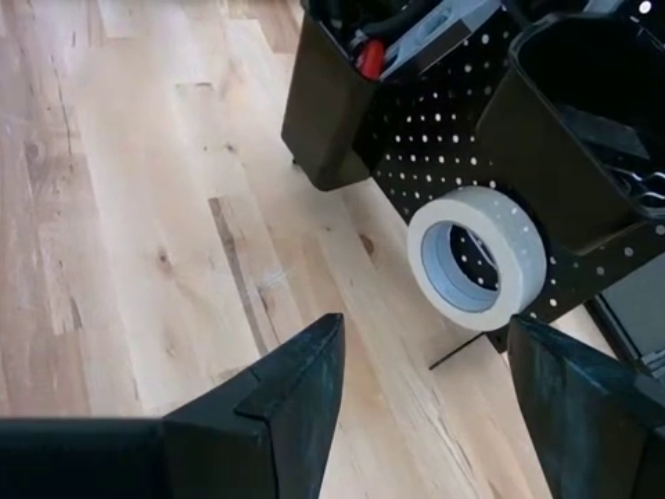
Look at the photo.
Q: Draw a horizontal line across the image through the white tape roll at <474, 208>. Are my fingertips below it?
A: yes
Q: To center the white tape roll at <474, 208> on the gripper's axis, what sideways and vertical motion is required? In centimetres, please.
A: right by 5.4 centimetres / down by 3.0 centimetres
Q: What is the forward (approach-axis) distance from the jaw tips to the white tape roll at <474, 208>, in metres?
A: 0.224 metres
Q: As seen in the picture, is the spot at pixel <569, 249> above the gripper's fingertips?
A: yes
